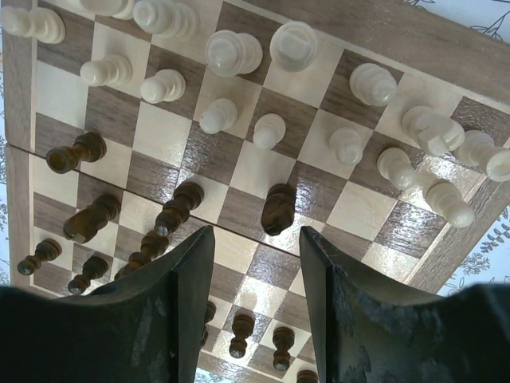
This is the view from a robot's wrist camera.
Gripper needs to go left or right to reach the board at [385, 227]?
Answer:
right
Gripper needs to go left or right to reach the brown chessmen at [49, 249]?
Answer:
left
The brown chessmen at [49, 249]: how far in front of the fingers, along the direction the hand points?
Answer:
3.1cm
How far forward along the approach axis does the board at [385, 227] sit relative to the gripper's fingertips?
Answer:
2.1cm
